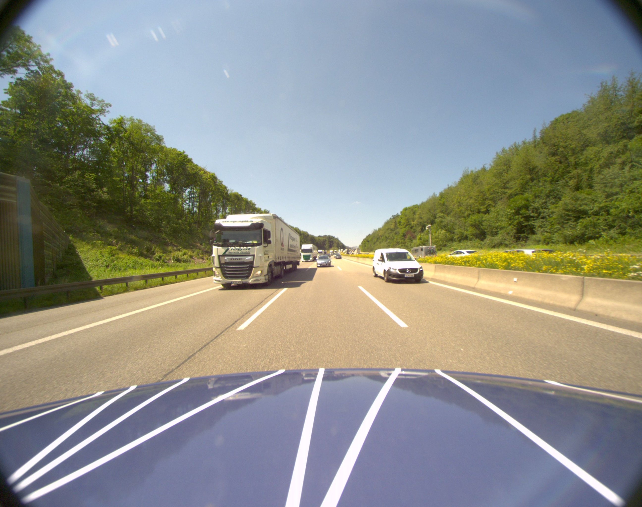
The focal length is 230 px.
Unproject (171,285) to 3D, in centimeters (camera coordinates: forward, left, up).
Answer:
(1459, 973, -190)

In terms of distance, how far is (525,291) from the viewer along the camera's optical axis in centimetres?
678

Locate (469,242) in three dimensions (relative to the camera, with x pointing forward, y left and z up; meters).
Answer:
(54.61, -35.76, 3.14)

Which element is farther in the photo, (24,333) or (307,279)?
(307,279)

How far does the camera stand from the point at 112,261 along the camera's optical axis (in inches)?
774

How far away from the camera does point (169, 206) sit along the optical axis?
52.1 metres

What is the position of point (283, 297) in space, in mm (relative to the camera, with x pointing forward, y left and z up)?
(9103, 1570, -1656)

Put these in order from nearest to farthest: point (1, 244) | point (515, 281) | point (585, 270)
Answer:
point (585, 270)
point (515, 281)
point (1, 244)

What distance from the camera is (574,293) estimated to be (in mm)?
5422

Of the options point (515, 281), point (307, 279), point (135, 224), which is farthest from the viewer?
point (135, 224)

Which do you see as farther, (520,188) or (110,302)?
(520,188)

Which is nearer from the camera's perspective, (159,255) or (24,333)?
(24,333)

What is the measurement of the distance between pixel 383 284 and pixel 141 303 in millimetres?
10744

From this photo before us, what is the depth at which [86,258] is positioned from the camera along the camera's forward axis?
65.3 feet

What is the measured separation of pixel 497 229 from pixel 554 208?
13.8 m

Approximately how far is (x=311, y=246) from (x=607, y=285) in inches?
1837

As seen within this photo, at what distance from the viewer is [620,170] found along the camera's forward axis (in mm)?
30183

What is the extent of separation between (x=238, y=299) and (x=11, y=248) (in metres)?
8.43

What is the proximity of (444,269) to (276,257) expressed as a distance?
914 cm

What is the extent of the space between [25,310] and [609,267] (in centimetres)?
1758

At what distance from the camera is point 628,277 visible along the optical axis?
195 inches

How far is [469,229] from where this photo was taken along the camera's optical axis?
57032mm

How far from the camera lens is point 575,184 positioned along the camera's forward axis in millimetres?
32851
